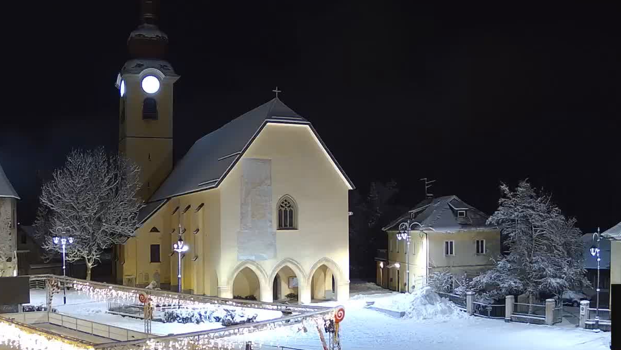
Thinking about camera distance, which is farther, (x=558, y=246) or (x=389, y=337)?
(x=558, y=246)

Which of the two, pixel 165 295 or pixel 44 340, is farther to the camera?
pixel 165 295

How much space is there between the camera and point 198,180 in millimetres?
39002

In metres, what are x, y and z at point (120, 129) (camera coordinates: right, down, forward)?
(-15.19, -3.64, 49.36)

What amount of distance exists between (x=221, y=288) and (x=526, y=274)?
16.2 metres

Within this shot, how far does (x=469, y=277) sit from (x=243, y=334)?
25.8m

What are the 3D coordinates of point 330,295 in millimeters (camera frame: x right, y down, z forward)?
(1193, 7392, 38627)

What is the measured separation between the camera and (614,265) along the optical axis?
29915mm

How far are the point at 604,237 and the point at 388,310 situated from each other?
11065 millimetres

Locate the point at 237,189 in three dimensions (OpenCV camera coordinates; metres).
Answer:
(-4.25, 0.82, 36.08)

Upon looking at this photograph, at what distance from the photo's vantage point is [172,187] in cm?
4434

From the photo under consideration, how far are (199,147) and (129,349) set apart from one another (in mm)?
34070

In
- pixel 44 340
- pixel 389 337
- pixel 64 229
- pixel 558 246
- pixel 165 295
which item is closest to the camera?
pixel 44 340

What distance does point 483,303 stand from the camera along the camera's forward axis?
32.6m

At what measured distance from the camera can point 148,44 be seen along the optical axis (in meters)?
47.8

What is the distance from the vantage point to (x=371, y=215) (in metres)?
61.2

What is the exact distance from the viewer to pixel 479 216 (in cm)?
4245

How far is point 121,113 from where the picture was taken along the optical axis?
49.3 metres

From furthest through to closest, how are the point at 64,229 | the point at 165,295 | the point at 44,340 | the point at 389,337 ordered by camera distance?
the point at 64,229, the point at 389,337, the point at 165,295, the point at 44,340

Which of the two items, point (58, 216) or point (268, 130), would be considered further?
point (58, 216)

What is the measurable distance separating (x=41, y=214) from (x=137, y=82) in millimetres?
16353

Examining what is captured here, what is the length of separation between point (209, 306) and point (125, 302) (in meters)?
5.89

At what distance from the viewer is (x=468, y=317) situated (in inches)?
1254
